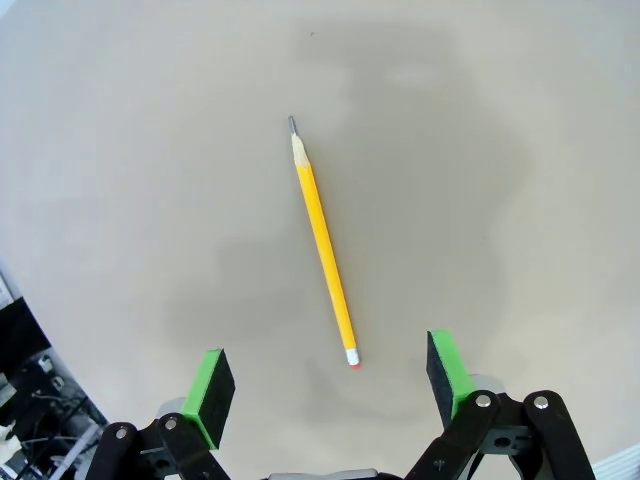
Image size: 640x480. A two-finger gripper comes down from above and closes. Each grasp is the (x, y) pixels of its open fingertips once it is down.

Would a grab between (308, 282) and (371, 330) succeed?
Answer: No

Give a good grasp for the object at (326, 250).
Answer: [[306, 268], [356, 260]]

